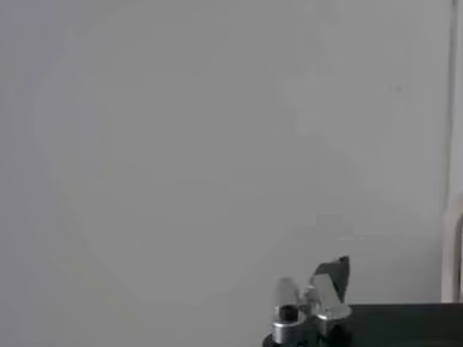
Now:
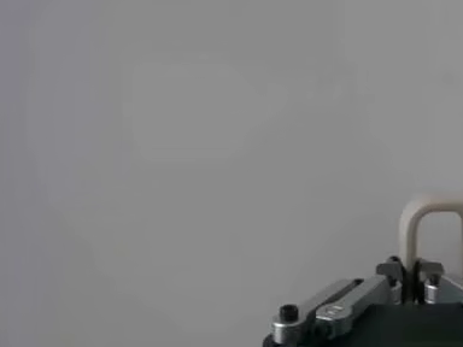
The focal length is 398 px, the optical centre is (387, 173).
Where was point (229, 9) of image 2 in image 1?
[169, 9]
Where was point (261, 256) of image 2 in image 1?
[204, 268]
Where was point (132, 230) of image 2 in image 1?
[61, 241]
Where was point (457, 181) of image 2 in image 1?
[407, 192]
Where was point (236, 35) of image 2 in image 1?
[177, 37]
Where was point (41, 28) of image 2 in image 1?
out of view
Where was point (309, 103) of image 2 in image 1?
[255, 110]
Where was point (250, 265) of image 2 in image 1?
[192, 278]
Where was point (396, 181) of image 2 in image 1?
[345, 192]
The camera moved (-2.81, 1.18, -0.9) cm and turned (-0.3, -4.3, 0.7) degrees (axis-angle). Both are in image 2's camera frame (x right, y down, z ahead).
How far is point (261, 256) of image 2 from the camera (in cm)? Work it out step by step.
In image 1: (204, 268)
Lens distortion: small
With the camera's turn undone = (204, 268) rotated by (0.3, 4.3, -0.7) degrees = (240, 265)
Parallax in x = 240 - 261 = -21 px
Pixels from centre = 240 - 387 = -147 px
Depth = (focal length × move right - pixels from centre × move ahead) / parallax = (398 × (-2.81) - (-147) × (-0.9)) / (-21) = (-1118.38 - 132.3) / (-21) = -1250.68 / (-21) = 59.6 cm
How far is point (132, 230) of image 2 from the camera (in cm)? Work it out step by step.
In image 1: (61, 241)
Lens distortion: too large to triangulate
Estimated depth ≈ 58.4 cm
